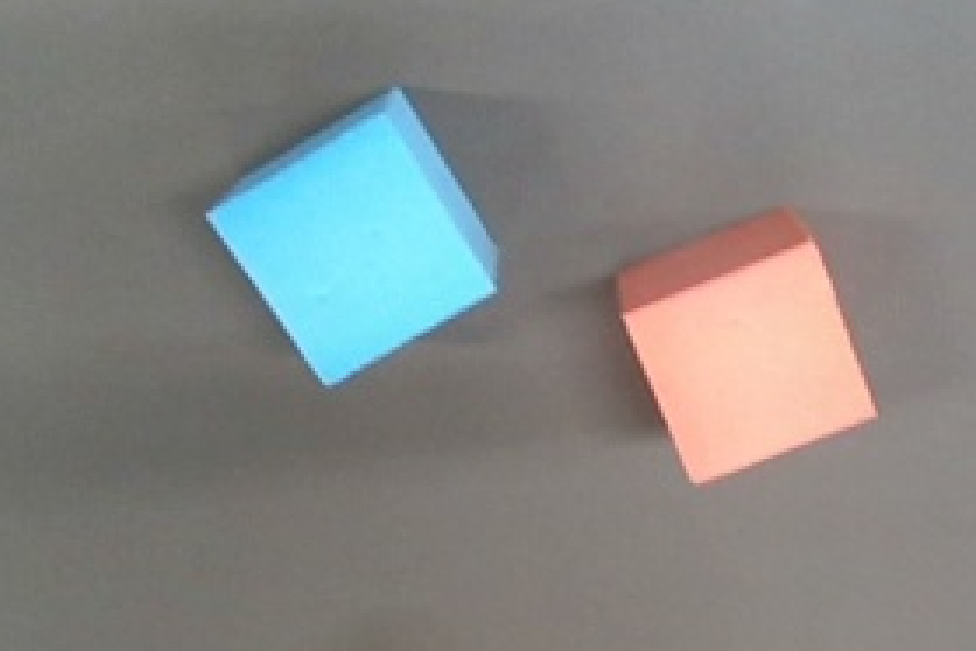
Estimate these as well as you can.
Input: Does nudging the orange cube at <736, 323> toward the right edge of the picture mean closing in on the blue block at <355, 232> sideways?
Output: no
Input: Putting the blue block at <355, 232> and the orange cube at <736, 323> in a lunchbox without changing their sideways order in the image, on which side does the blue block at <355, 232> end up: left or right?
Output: left
